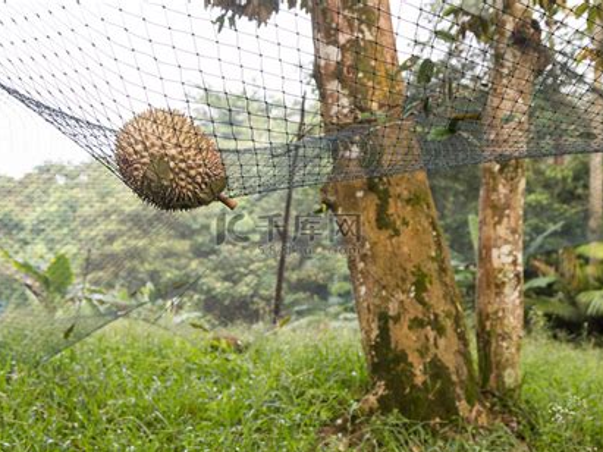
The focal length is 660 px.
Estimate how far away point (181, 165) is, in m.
1.479
